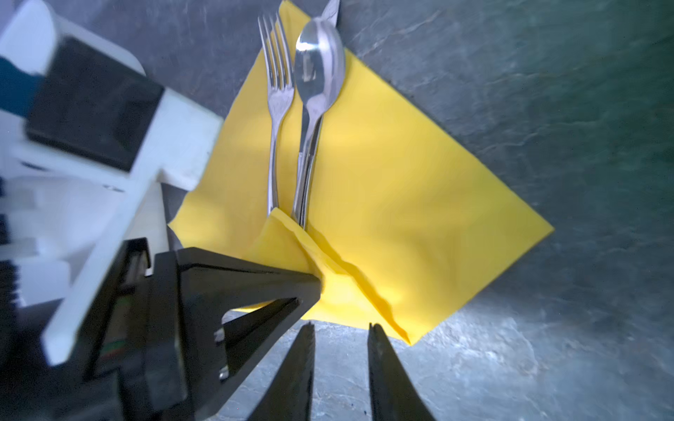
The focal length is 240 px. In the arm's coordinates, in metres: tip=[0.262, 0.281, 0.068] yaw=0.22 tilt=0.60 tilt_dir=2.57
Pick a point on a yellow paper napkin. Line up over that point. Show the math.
Yellow paper napkin: at (401, 189)
Where the gripper would land: (337, 338)
Gap right in the image: about 0.014 m
Gap up in the image: about 0.055 m
Image right, in the arm's axes = (cos(yaw), sin(yaw)) = (cos(0.22), sin(0.22)) = (0.976, 0.218)
Image up, in the arm's axes = (-sin(yaw), cos(yaw)) = (-0.218, 0.976)
Move = gap right * image right + gap up * image up = 0.014 * (0.976, 0.218) + 0.055 * (-0.218, 0.976) = (0.002, 0.057) m
Target = tip + move = (0.262, 0.281) + (0.002, 0.057) = (0.264, 0.338) m
Length of the move = sqrt(0.002^2 + 0.057^2) = 0.057 m
Lined up before the move (within 0.02 m)? 0.057 >= 0.02, so no
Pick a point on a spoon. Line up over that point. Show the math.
Spoon: at (317, 73)
Where the gripper would land: (337, 338)
Gap right in the image: about -0.031 m
Gap up in the image: about 0.119 m
Image right, in the arm's axes = (cos(yaw), sin(yaw)) = (cos(0.22), sin(0.22)) = (0.976, 0.218)
Image up, in the arm's axes = (-sin(yaw), cos(yaw)) = (-0.218, 0.976)
Move = gap right * image right + gap up * image up = -0.031 * (0.976, 0.218) + 0.119 * (-0.218, 0.976) = (-0.056, 0.109) m
Target = tip + move = (0.262, 0.281) + (-0.056, 0.109) = (0.206, 0.390) m
Length of the move = sqrt((-0.056)^2 + 0.109^2) = 0.123 m
Lined up before the move (within 0.02 m)? 0.123 >= 0.02, so no
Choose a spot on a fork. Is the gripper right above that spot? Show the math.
Fork: at (277, 98)
Where the gripper would land: (337, 338)
Gap right in the image: about -0.072 m
Gap up in the image: about 0.115 m
Image right, in the arm's axes = (cos(yaw), sin(yaw)) = (cos(0.22), sin(0.22)) = (0.976, 0.218)
Image up, in the arm's axes = (-sin(yaw), cos(yaw)) = (-0.218, 0.976)
Move = gap right * image right + gap up * image up = -0.072 * (0.976, 0.218) + 0.115 * (-0.218, 0.976) = (-0.095, 0.097) m
Target = tip + move = (0.262, 0.281) + (-0.095, 0.097) = (0.167, 0.378) m
Length of the move = sqrt((-0.095)^2 + 0.097^2) = 0.136 m
Lined up (within 0.02 m)? 0.136 >= 0.02, so no
